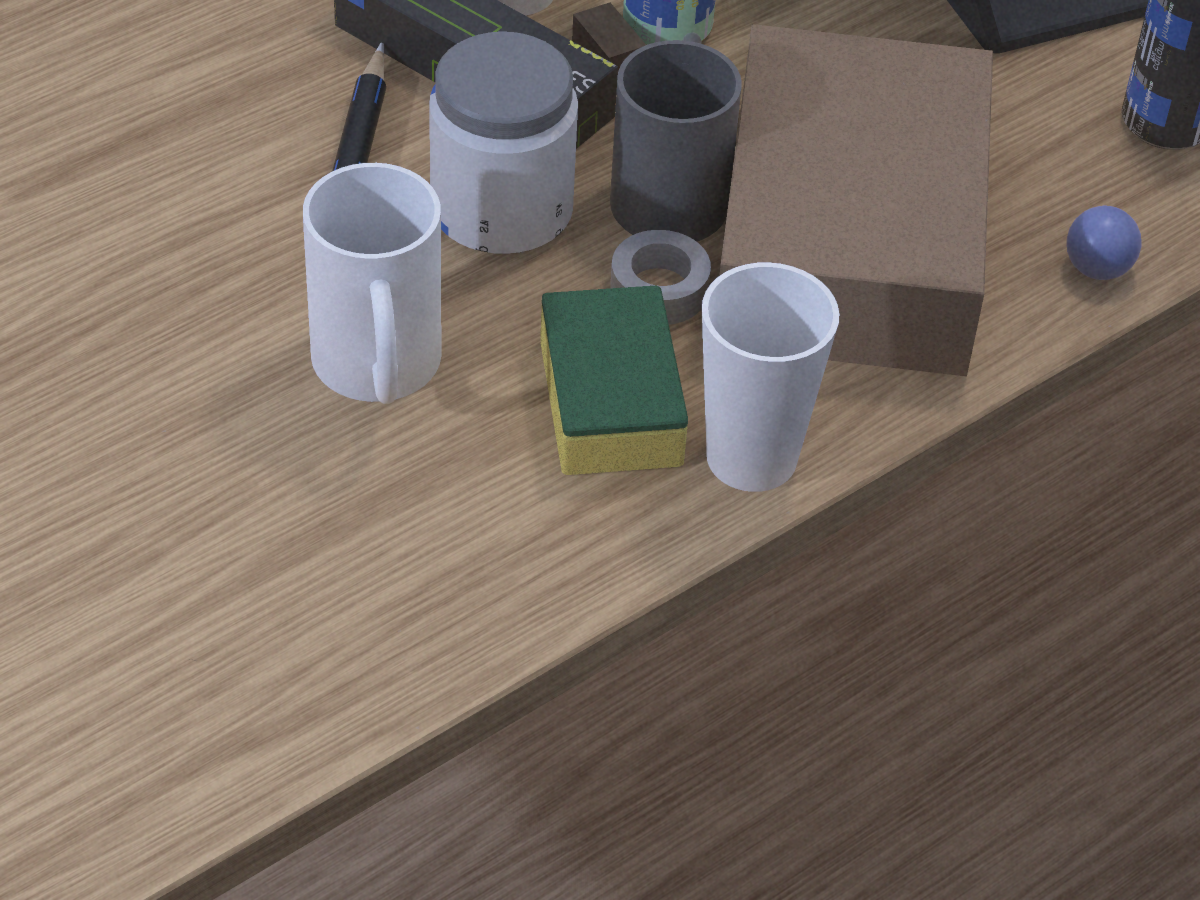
more distant: the marker at pixel (363,114) or the point at (977,847):
The point at (977,847)
sensor-to-ball at pixel (1104,242) distance:
1.4 metres
3D distance between the marker at pixel (363,114) and the ball at pixel (1104,242):
0.4 metres
distance camera to the block at pixel (605,33):
1.5 metres
the jar at pixel (503,142) camera range:
1.4 metres
